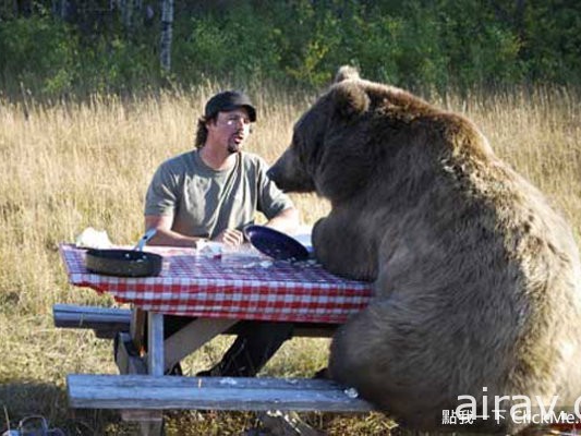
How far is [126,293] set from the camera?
4.28 m

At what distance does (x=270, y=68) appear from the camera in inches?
695

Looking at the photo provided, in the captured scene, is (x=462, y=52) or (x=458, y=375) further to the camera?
(x=462, y=52)

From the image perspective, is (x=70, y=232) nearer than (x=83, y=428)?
No

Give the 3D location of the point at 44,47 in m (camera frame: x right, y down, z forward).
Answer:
(-3.96, -2.74, 18.44)

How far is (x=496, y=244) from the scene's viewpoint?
13.7 ft

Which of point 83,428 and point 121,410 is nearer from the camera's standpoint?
point 121,410

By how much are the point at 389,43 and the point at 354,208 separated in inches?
549

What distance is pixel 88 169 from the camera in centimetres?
996

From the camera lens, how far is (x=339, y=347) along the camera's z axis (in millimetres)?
4382

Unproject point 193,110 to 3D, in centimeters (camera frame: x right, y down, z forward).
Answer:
(-104, -115, 1226)

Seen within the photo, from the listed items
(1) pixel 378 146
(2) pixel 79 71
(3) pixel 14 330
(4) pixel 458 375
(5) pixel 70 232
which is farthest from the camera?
(2) pixel 79 71

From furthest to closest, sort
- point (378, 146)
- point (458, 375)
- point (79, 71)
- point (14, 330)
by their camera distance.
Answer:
point (79, 71), point (14, 330), point (378, 146), point (458, 375)

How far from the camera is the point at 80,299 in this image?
701cm

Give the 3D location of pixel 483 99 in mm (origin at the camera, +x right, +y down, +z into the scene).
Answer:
(2344, -1437, 13882)

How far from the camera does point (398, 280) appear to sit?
4380mm

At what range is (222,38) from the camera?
18.8 meters

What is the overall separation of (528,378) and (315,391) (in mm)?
788

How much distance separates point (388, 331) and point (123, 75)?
44.4 ft

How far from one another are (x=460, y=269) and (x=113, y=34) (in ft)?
55.5

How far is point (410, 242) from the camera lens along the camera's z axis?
4.42 metres

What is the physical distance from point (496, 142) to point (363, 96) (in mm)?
6605

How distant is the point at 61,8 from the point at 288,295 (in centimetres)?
1766
